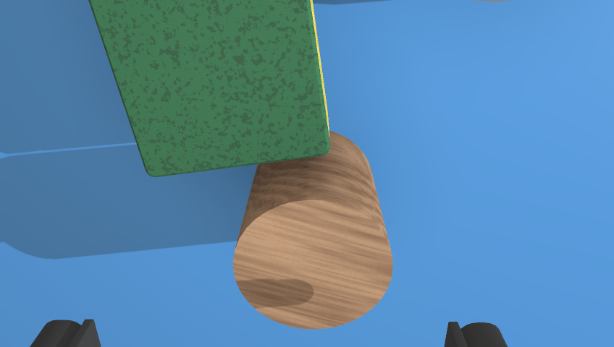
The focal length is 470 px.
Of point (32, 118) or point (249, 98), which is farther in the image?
point (32, 118)

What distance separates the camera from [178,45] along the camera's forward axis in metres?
0.133

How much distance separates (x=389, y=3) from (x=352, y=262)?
0.290 feet

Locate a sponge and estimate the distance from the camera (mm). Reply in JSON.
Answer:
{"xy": [216, 80], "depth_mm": 137}

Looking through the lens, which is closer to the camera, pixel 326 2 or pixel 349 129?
pixel 326 2

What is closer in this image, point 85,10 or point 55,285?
point 85,10

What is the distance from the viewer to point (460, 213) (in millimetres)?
196

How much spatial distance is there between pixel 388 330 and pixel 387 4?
0.149m

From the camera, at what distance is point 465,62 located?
0.552 ft

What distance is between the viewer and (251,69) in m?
0.135

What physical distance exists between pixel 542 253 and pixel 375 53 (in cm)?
11.6

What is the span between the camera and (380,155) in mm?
185

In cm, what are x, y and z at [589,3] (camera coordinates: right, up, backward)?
(9.6, 5.8, -15.9)

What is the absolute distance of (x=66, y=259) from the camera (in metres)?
0.210

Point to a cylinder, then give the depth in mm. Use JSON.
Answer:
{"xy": [314, 240], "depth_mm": 136}

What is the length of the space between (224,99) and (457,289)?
14.1cm

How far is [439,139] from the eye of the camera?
0.181 meters

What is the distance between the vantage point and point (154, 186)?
193 mm

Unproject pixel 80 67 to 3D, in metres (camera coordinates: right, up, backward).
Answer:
(-0.083, 0.039, -0.171)
